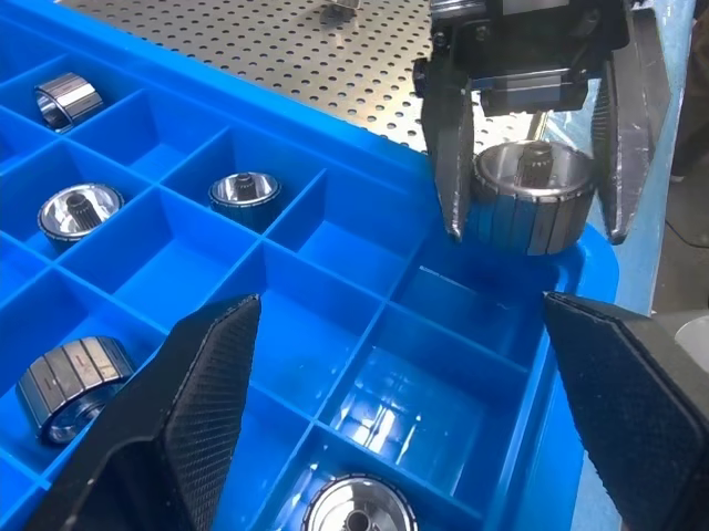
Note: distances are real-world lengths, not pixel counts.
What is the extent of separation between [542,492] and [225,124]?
199 mm

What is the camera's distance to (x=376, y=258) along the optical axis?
21.4 centimetres

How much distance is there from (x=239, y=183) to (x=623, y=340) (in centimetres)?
17.1

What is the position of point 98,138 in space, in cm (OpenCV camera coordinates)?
(-12.6, -6.5, 21.1)

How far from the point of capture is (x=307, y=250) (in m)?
0.214

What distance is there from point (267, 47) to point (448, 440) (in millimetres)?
317

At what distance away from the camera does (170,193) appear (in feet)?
0.596

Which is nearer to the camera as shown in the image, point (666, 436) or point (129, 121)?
point (666, 436)

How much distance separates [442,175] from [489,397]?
9.0 centimetres

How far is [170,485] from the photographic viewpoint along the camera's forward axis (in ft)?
0.203

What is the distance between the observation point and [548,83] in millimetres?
143

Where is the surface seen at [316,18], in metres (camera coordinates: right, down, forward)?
(-0.033, -0.221, 0.375)

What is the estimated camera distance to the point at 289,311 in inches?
7.57

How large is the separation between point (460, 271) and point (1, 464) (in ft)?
0.626

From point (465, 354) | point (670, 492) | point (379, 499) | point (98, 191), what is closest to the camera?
point (670, 492)

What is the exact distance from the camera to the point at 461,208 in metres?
0.126

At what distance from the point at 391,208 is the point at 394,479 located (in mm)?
113

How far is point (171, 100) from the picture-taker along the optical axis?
21.9 centimetres

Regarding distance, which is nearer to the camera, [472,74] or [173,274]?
[472,74]

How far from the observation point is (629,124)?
11.5cm

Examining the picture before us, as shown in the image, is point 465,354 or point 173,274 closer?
point 465,354

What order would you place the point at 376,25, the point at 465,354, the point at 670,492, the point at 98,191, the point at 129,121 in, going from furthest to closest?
the point at 376,25, the point at 129,121, the point at 98,191, the point at 465,354, the point at 670,492

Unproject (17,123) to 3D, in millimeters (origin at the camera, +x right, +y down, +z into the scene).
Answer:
(-161, -71, 205)
